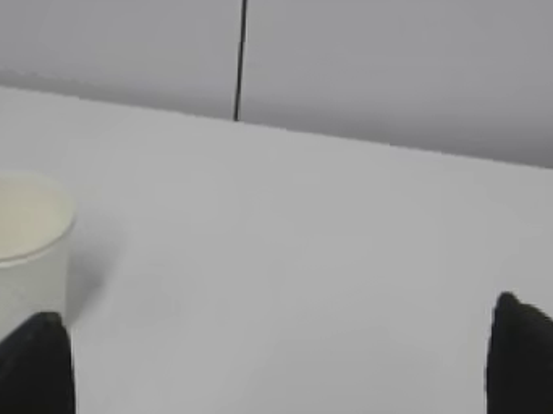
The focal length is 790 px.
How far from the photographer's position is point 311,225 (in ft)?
1.877

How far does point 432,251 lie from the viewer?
564 millimetres

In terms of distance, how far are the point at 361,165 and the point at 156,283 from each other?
21.7cm

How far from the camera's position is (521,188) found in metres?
0.644

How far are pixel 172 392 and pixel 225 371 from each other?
33 mm

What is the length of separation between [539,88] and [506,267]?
0.575ft

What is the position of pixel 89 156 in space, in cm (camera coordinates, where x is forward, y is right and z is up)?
(61.0, -14.3, 3.9)

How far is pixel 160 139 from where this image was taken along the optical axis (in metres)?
0.640

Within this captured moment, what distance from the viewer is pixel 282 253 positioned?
0.543 metres

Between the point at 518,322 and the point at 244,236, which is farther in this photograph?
the point at 244,236

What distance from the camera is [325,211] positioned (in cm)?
58.8

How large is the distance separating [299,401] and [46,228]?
0.556 feet

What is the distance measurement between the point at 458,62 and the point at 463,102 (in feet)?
0.125

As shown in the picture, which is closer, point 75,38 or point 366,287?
point 366,287

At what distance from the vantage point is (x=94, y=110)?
0.664 m

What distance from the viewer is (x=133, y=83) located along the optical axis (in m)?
0.687

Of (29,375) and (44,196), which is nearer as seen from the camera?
(29,375)

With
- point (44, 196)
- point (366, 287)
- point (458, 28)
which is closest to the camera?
point (44, 196)

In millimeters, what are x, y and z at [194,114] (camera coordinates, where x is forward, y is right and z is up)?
(698, -72, 82)

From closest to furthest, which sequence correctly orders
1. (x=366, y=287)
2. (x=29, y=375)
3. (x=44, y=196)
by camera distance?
1. (x=29, y=375)
2. (x=44, y=196)
3. (x=366, y=287)

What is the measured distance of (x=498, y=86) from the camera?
653 mm

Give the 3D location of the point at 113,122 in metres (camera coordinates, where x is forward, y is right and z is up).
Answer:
(0.652, -0.133, 0.070)

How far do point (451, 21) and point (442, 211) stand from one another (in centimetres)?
15.1
